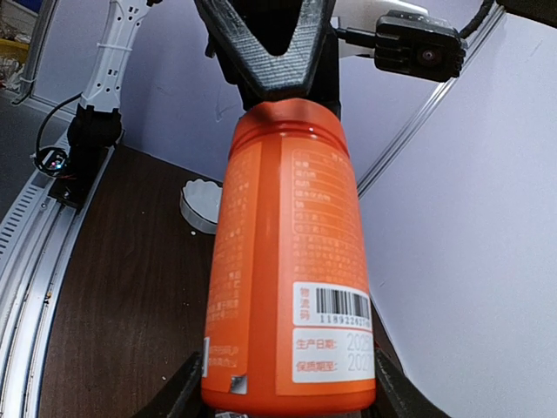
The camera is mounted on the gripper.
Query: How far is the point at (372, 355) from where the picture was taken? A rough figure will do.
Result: about 7 centimetres
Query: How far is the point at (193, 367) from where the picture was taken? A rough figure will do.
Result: about 8 centimetres
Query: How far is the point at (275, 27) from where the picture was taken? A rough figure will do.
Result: about 14 centimetres
